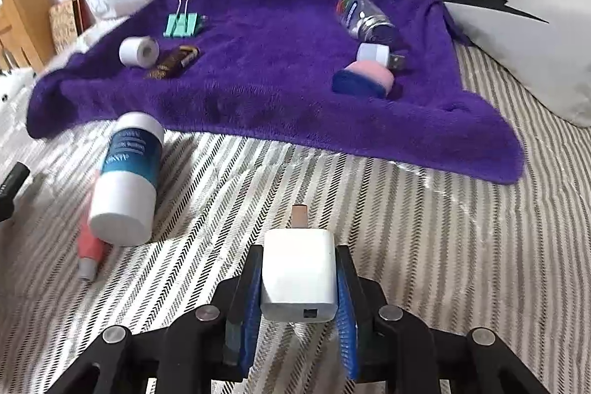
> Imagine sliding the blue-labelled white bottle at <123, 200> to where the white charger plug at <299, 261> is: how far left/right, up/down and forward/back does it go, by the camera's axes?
right 8.5 cm, down 1.7 cm and back 3.0 cm
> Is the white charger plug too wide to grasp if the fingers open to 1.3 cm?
yep
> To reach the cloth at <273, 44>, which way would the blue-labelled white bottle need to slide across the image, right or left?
right
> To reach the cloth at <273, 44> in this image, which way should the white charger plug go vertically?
up
